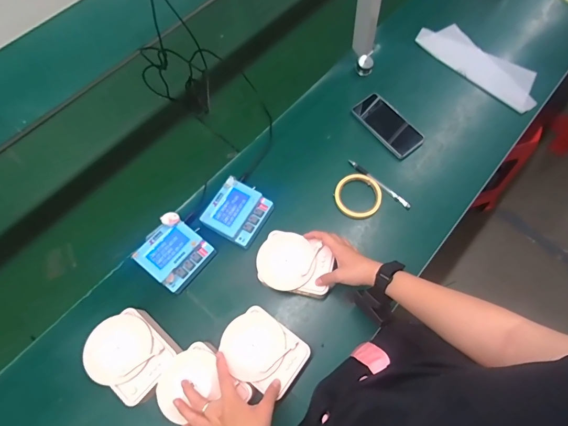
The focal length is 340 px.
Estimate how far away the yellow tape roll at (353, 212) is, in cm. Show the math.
Edge pixels: (333, 196), (382, 196)
Real size across the view ~ 10.0 cm
Size in pixels = 382 - 333 = 49 px
Distance from the camera = focal length * real size / size in pixels = 340 * 10.0 / 49 = 69.4 cm
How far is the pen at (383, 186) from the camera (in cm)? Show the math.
Edge pixels: (348, 160), (410, 208)
Real size across the view ~ 16.3 cm
Size in pixels = sqrt((410 - 348)**2 + (208 - 160)**2) = 78 px
Distance from the camera = focal length * real size / size in pixels = 340 * 16.3 / 78 = 71.1 cm
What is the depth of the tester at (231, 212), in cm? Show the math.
Edge pixels: (253, 188), (221, 235)
Real size across the view ~ 10.9 cm
Size in pixels = sqrt((253 - 221)**2 + (235 - 188)**2) = 57 px
Distance from the camera = focal length * real size / size in pixels = 340 * 10.9 / 57 = 65.0 cm
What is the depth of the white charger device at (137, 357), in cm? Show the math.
Edge pixels: (148, 314), (96, 383)
Real size across the view ~ 14.2 cm
Size in pixels = sqrt((148 - 96)**2 + (383 - 314)**2) = 86 px
Distance from the camera = focal length * real size / size in pixels = 340 * 14.2 / 86 = 56.1 cm
